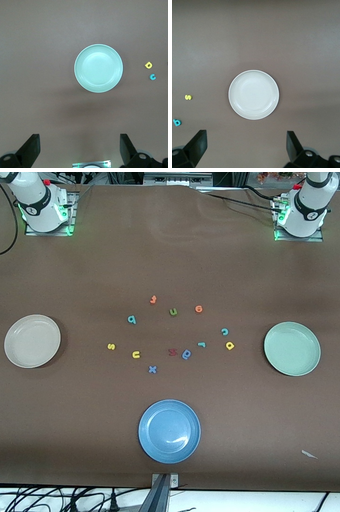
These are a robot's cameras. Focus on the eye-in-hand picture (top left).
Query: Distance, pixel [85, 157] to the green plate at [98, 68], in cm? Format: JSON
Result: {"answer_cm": 44.7}
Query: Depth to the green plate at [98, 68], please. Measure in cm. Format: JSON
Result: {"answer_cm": 56.9}
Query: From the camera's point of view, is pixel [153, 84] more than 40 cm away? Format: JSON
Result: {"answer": true}
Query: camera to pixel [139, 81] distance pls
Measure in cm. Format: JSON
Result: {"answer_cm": 58.0}
